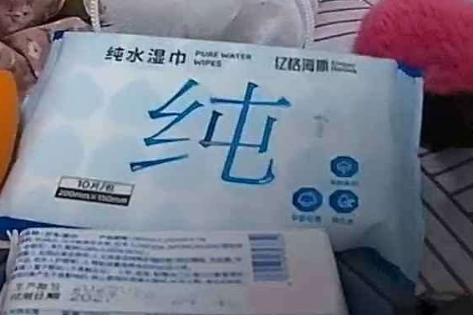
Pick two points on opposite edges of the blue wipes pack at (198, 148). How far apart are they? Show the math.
Actual size ≈ 11.6 cm
Endpoints: (22, 130), (420, 171)
Size in pixels = √((420 − 22)² + (171 − 130)²) = 400 px
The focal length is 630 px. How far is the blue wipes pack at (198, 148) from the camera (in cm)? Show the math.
Depth = focal length × actual size ÷ size in pixels = 630 × 11.6 ÷ 400 = 18.3 cm
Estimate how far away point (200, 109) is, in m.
0.180
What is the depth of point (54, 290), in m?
0.129
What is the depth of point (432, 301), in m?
0.102
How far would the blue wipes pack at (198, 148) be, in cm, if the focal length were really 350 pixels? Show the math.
Depth = focal length × actual size ÷ size in pixels = 350 × 11.6 ÷ 400 = 10.2 cm
